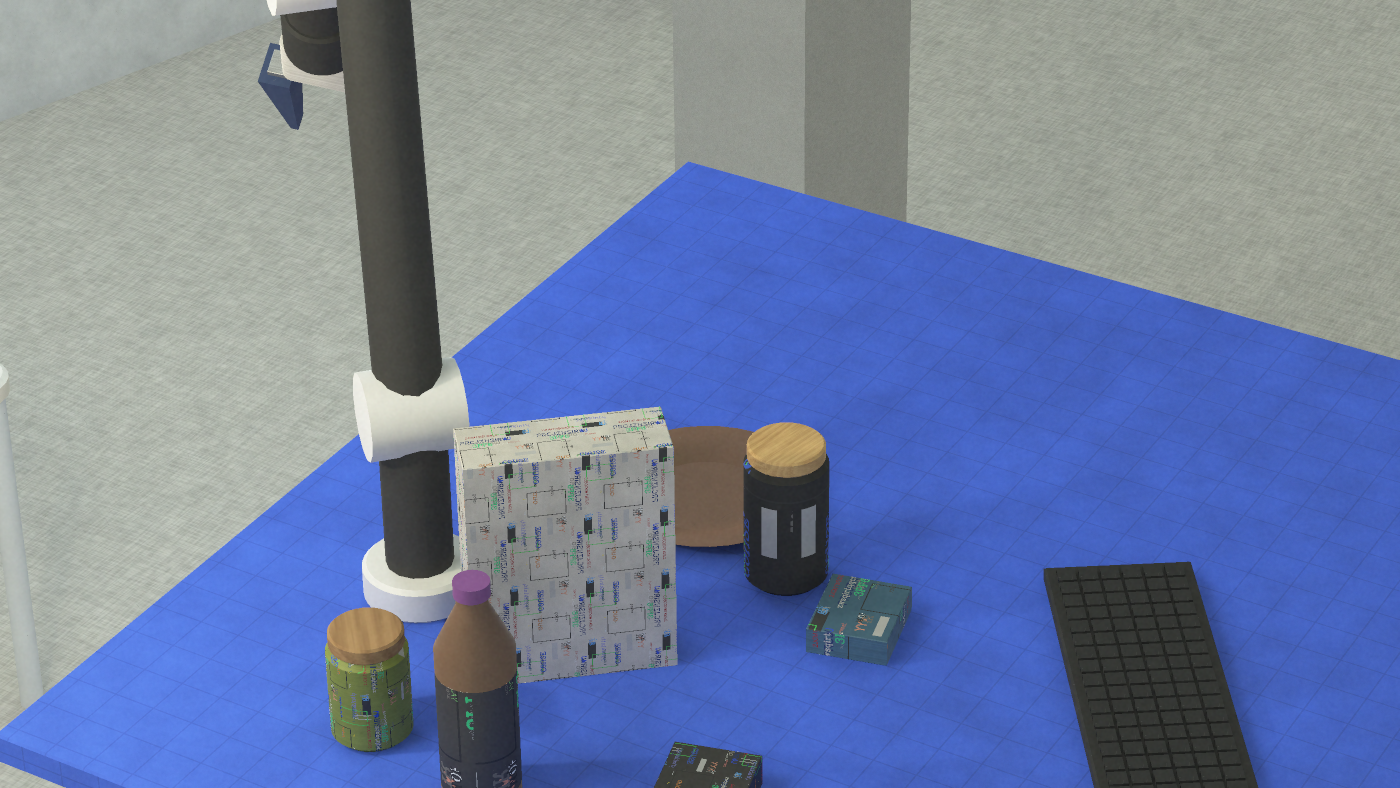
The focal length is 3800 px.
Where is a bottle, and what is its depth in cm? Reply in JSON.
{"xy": [477, 691], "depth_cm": 299.3}
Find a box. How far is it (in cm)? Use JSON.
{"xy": [859, 619], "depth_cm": 324.3}
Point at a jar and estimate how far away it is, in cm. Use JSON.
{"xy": [786, 509], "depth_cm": 326.0}
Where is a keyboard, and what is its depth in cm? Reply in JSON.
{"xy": [1146, 678], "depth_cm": 318.2}
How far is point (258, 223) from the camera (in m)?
5.521
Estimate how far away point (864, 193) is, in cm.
472.8
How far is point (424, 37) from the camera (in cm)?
601.4
